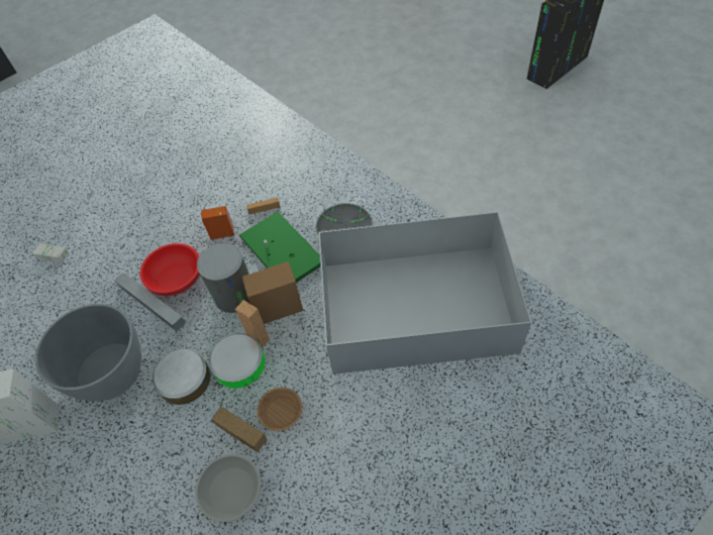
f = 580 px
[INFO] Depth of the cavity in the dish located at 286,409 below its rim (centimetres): 1.4 centimetres
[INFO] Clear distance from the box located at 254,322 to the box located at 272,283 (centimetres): 1.1 centimetres
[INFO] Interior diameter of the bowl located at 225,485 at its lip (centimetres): 8.6 centimetres
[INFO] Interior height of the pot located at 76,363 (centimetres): 9.0 centimetres
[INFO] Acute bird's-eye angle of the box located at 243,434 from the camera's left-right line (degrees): 32 degrees
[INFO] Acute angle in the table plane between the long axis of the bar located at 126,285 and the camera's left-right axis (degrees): 38 degrees
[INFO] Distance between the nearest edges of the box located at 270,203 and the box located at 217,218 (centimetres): 3.9 centimetres
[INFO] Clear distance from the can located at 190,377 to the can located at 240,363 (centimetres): 0.6 centimetres
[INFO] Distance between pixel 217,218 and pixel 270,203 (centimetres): 11.5 centimetres
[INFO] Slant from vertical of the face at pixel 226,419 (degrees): 89 degrees
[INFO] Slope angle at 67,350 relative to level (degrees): 75 degrees
